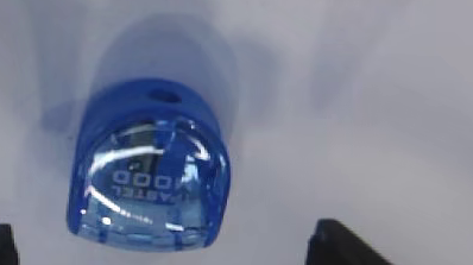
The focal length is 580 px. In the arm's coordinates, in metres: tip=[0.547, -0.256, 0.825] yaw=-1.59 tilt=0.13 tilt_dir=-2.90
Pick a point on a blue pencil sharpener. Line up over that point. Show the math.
Blue pencil sharpener: at (151, 180)
Going straight down, the gripper lands at: (157, 199)
Error right in the image ≈ -0.001 m
Error up in the image ≈ 0.005 m
Image right, in the arm's axes = (cos(yaw), sin(yaw)) = (cos(-1.59), sin(-1.59)) = (-0.019, -1.000)
Image up, in the arm's axes = (-sin(yaw), cos(yaw)) = (1.000, -0.019)
Move = error right × image right + error up × image up = -0.001 × (-0.019, -1.000) + 0.005 × (1.000, -0.019) = (0.005, 0.001) m
Target = tip + move = (0.547, -0.256) + (0.005, 0.001) = (0.552, -0.255) m
Length of the move = √(0.005² + 0.001²) = 0.005 m
Lined up before moving (within 0.02 m)? 0.005 < 0.02, so yes
